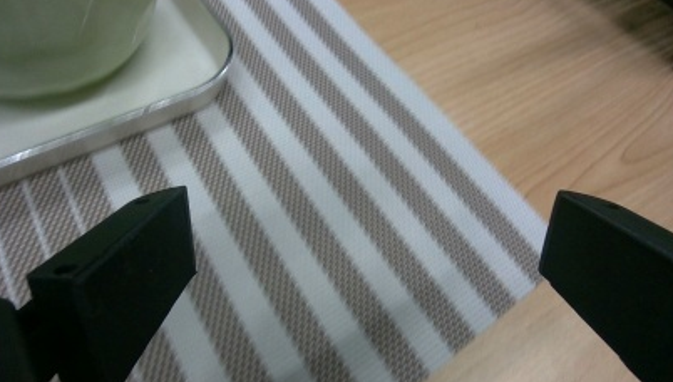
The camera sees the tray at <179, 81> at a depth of 0.172 m.
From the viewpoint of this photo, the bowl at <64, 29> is 0.120 m away.
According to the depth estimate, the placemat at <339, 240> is 0.145 m from the camera.
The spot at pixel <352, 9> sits 0.217 m from the camera.
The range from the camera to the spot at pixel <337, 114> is 0.175 m.
